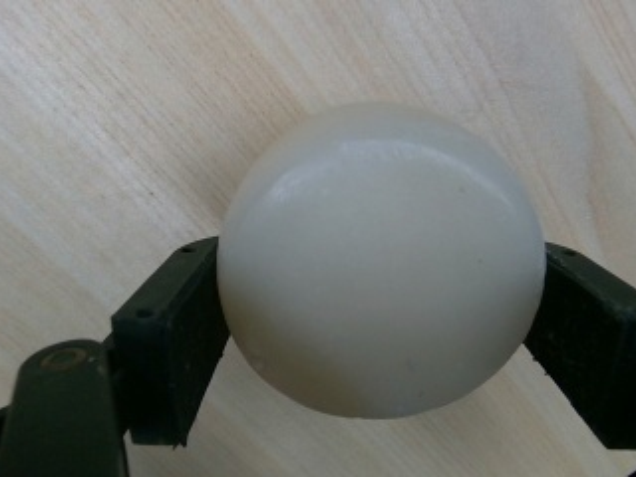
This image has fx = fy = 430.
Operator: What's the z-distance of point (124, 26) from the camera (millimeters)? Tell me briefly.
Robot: The depth of point (124, 26) is 109 mm.
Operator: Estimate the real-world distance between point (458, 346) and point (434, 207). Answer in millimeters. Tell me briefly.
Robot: The direct distance between point (458, 346) and point (434, 207) works out to 28 mm.
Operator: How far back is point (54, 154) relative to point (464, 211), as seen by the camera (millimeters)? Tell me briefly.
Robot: The depth gap between point (464, 211) and the farther point (54, 154) is 42 mm.
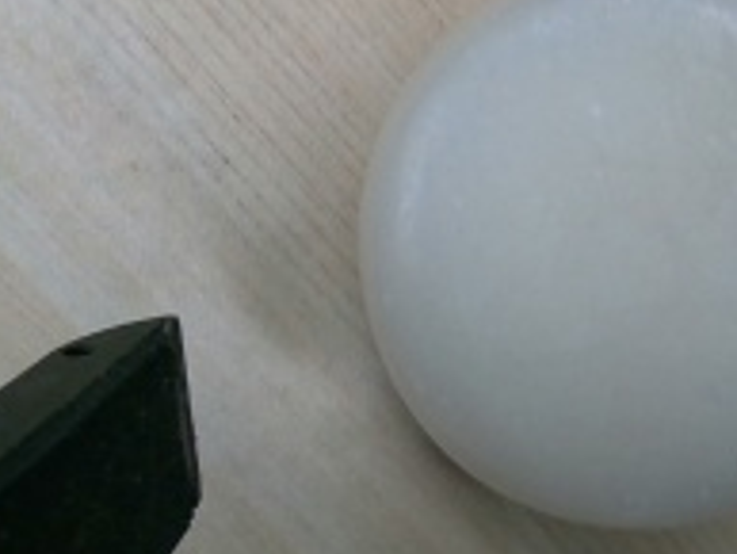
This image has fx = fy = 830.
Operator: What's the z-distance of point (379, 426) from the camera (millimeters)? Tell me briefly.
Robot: The depth of point (379, 426) is 130 mm.
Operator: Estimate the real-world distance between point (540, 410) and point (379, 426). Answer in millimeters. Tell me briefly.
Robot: The direct distance between point (540, 410) and point (379, 426) works out to 44 mm.
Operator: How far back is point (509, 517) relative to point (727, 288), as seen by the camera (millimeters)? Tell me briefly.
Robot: The depth gap between point (727, 288) and the farther point (509, 517) is 45 mm.
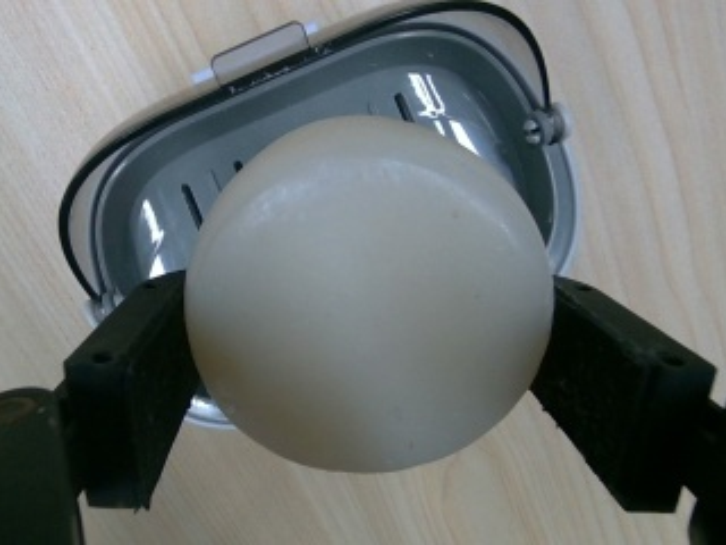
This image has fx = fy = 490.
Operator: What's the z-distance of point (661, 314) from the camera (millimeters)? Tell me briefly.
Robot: The depth of point (661, 314) is 208 mm.
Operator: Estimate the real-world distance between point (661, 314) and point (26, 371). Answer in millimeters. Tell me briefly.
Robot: The direct distance between point (661, 314) and point (26, 371) works out to 246 mm.
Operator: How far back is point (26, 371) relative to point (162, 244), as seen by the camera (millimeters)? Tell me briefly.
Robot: The depth gap between point (162, 244) and the farther point (26, 371) is 32 mm.
